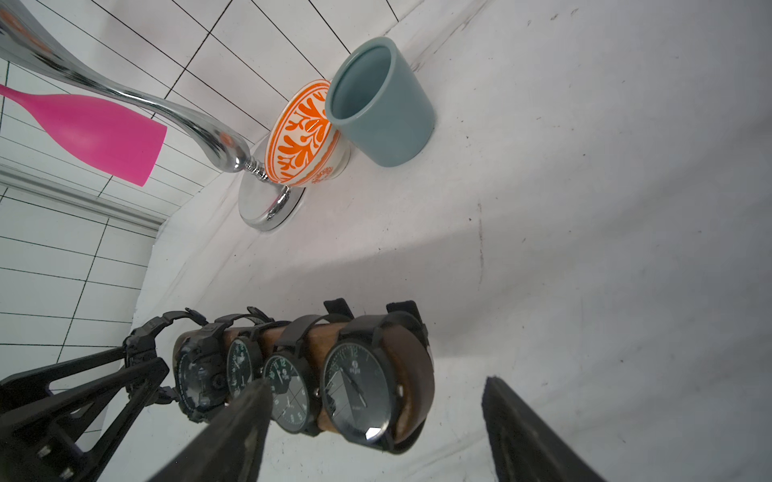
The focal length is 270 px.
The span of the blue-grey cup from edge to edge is 7.4 centimetres.
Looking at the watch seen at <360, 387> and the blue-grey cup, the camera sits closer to the watch.
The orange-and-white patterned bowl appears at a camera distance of 33.4 centimetres.
